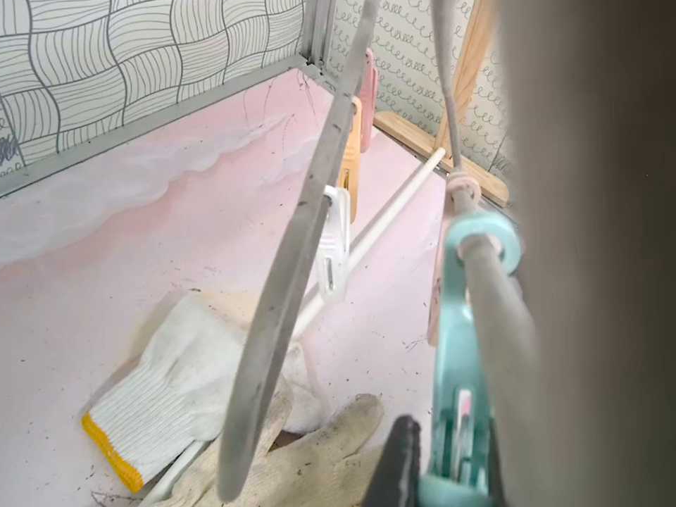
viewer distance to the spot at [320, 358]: 46.8cm
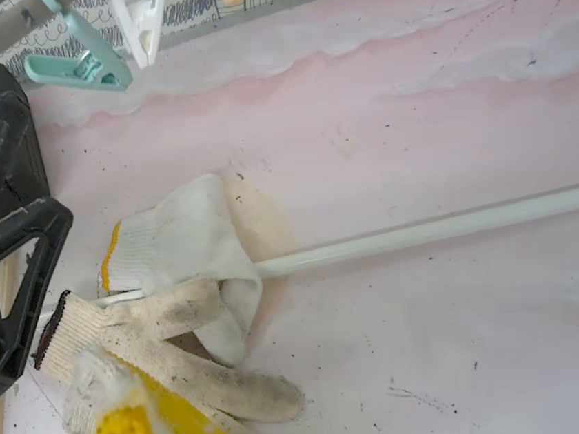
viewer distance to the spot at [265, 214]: 41.0cm
